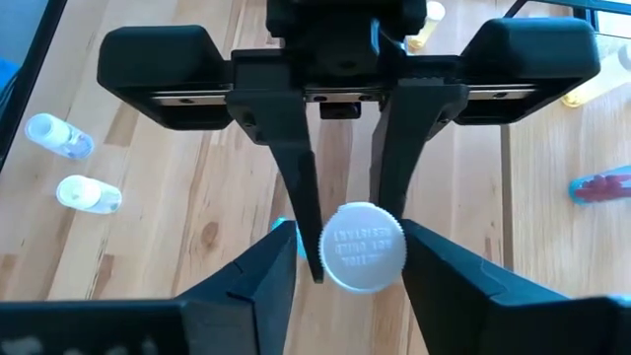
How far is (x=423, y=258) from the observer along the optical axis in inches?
3.31

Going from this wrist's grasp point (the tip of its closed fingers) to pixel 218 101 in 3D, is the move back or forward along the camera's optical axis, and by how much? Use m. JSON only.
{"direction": "forward", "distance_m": 0.020}

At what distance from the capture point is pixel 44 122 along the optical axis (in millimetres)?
308

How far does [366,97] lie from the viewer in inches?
5.23

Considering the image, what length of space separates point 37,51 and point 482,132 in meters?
0.583

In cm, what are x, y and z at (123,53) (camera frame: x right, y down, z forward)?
(-6.7, -4.2, 10.7)

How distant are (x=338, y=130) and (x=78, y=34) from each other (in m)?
0.361

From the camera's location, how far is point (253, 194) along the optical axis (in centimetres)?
38.1

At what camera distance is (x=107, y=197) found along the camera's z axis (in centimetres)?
34.2

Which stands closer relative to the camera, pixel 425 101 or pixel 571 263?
pixel 425 101

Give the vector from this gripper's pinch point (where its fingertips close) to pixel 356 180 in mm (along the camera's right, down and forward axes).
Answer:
(33, -16, 286)

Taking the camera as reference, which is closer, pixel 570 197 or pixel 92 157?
pixel 570 197

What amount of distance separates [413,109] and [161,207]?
33.8 cm

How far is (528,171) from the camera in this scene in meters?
0.259

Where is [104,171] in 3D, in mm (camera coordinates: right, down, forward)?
(-257, -9, 373)

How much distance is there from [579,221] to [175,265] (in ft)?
1.273

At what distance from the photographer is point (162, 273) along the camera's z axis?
353mm

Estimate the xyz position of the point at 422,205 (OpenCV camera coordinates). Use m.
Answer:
(0.125, 0.033, 0.394)

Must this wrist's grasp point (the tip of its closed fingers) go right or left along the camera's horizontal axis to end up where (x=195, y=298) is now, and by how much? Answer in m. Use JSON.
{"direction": "left", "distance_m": 0.033}

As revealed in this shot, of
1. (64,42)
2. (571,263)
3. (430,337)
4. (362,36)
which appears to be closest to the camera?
(430,337)

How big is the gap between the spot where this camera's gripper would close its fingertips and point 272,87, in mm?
58

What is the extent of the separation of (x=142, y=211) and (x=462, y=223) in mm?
383

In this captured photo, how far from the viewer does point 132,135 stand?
1.266ft

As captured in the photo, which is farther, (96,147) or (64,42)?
(64,42)

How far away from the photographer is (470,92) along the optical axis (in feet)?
0.431

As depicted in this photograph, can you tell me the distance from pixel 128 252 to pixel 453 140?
41.5cm

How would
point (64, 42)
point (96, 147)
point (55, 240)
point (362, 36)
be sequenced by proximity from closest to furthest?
point (362, 36) < point (55, 240) < point (96, 147) < point (64, 42)
